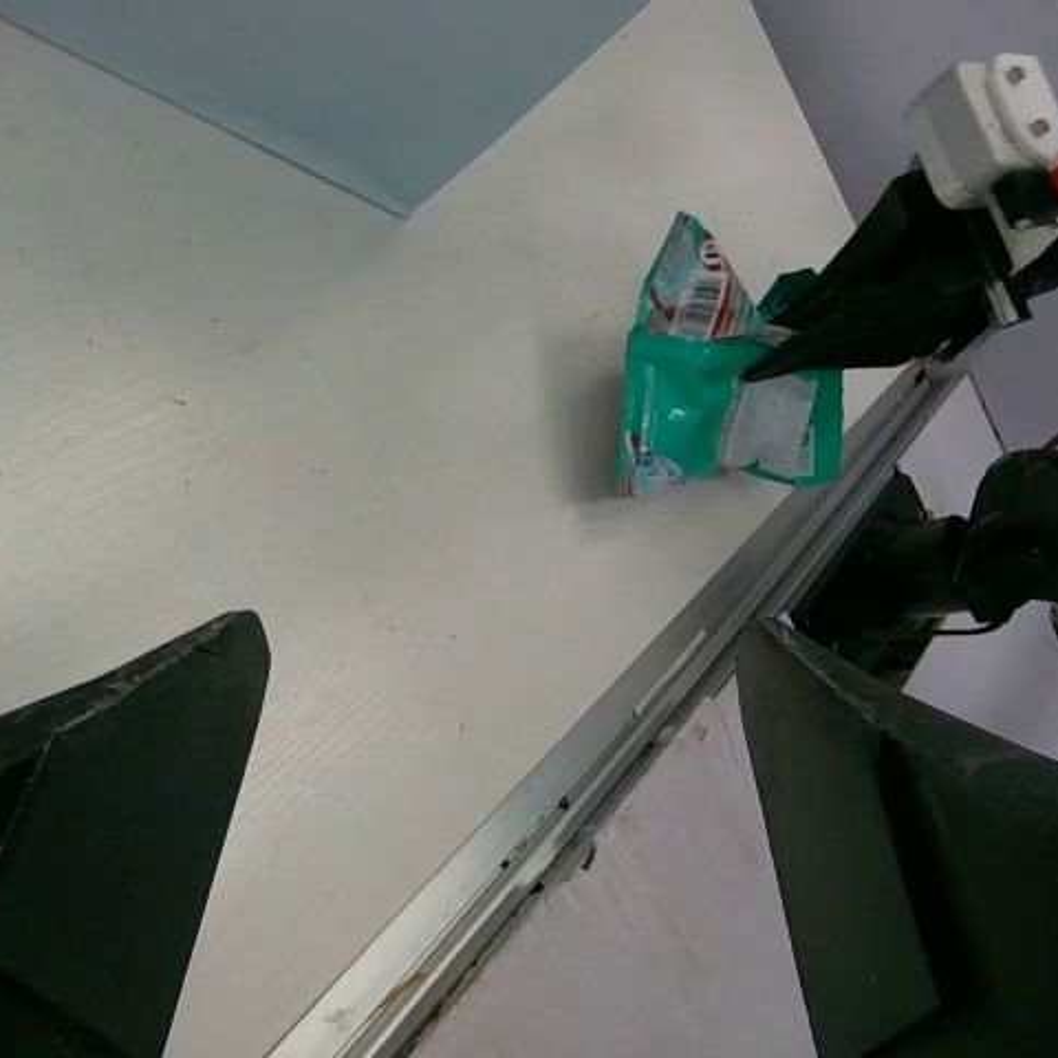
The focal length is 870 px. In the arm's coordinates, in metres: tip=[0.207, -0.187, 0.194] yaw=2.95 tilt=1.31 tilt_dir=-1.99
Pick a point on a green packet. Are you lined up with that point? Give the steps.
Green packet: at (693, 419)
Spot straight below the gripper: (156, 728)
Error right in the image: about 0.214 m
Error up in the image: about 0.161 m
Image right, in the arm's axes = (cos(yaw), sin(yaw)) = (cos(2.95), sin(2.95)) = (-0.982, 0.190)
Image up, in the arm's axes = (-sin(yaw), cos(yaw)) = (-0.190, -0.982)
Move = error right * image right + error up * image up = 0.214 * (-0.982, 0.190) + 0.161 * (-0.190, -0.982) = (-0.241, -0.117) m
Goal = tip + move = (0.207, -0.187) + (-0.241, -0.117) = (-0.034, -0.304) m
Length of the move = sqrt((-0.241)^2 + (-0.117)^2) = 0.268 m
Lined up (within 0.02 m)? 0.268 >= 0.02, so no
